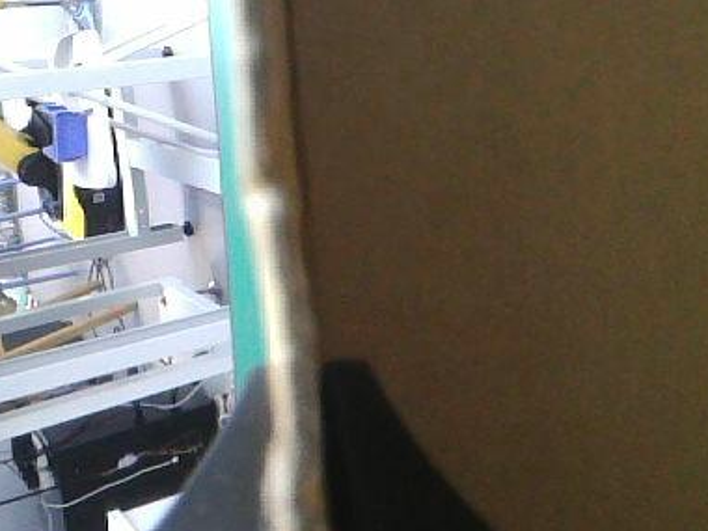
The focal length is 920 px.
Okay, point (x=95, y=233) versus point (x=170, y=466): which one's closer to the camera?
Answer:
Point (x=170, y=466)
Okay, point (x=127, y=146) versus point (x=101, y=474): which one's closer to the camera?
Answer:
Point (x=101, y=474)
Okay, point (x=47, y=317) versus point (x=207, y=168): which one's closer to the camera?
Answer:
Point (x=207, y=168)
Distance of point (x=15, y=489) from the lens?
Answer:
Approx. 7.3 ft
